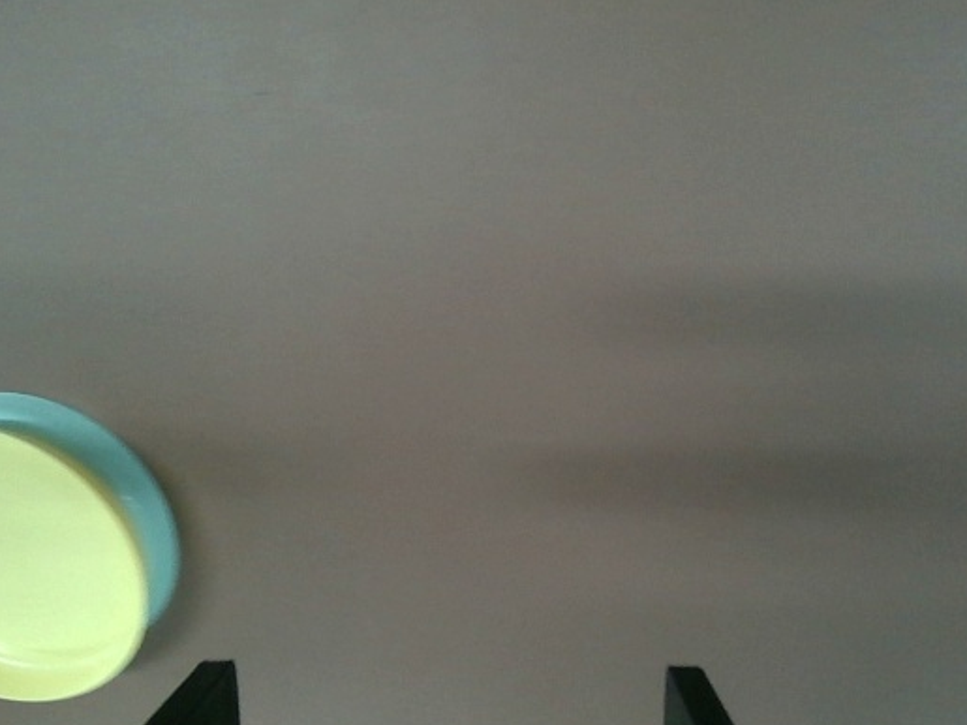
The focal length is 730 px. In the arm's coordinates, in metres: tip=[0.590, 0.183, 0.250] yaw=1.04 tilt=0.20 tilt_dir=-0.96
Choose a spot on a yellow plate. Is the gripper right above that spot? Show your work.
Yellow plate: pixel (25, 594)
Where the gripper would land: (520, 395)
Gap right in the picture ≈ -0.314 m
Gap up in the picture ≈ -0.130 m
Picture right, in the arm's axes = (cos(yaw), sin(yaw)) = (cos(1.04), sin(1.04)) = (0.506, 0.862)
Picture up, in the arm's axes = (-sin(yaw), cos(yaw)) = (-0.862, 0.506)
Move = gap right · picture right + gap up · picture up = -0.314 · (0.506, 0.862) + (-0.130) · (-0.862, 0.506) = (-0.047, -0.336) m
New position = tip + move = (0.590, 0.183) + (-0.047, -0.336) = (0.543, -0.153) m
Distance to move = √((-0.047)² + (-0.336)²) = 0.339 m
Lined up (within 0.02 m)? 0.339 ≥ 0.02, so no
